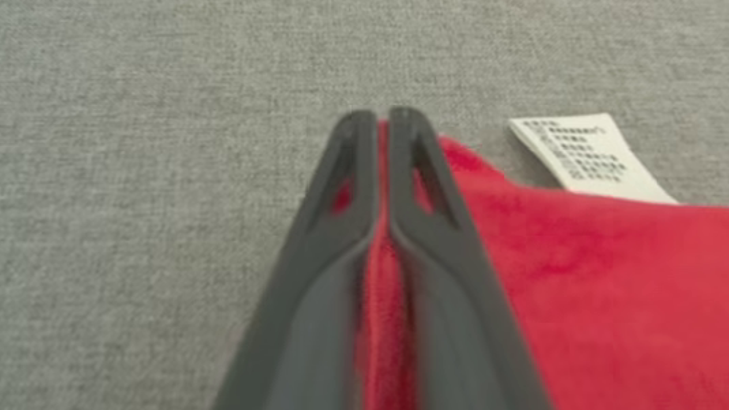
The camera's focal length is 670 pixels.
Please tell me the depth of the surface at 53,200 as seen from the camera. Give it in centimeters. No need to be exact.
13 centimeters.
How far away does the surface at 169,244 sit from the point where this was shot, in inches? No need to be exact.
5 inches.
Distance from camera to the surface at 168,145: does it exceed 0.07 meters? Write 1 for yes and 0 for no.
1
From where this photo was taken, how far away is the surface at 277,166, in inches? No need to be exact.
5 inches.
